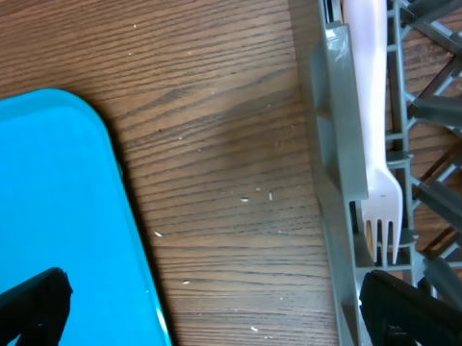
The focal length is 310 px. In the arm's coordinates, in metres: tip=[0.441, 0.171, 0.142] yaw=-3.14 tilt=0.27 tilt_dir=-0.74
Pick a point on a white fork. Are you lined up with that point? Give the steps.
White fork: at (387, 197)
Going straight down, the gripper lands at: (254, 171)
Gap right in the picture ~ 0.080 m
Gap up in the picture ~ -0.001 m
Picture right, in the arm's axes = (cos(yaw), sin(yaw)) = (cos(-3.14), sin(-3.14)) = (-1.000, -0.002)
Picture up, in the arm's axes = (-sin(yaw), cos(yaw)) = (0.002, -1.000)
Move = gap right * picture right + gap up * picture up = 0.080 * (-1.000, -0.002) + (-0.001) * (0.002, -1.000) = (-0.080, 0.001) m
New position = tip + move = (0.441, 0.171) + (-0.080, 0.001) = (0.361, 0.172) m
Distance to move = sqrt((-0.080)**2 + 0.001**2) = 0.080 m
Lined up (within 0.02 m)? 0.080 >= 0.02, so no
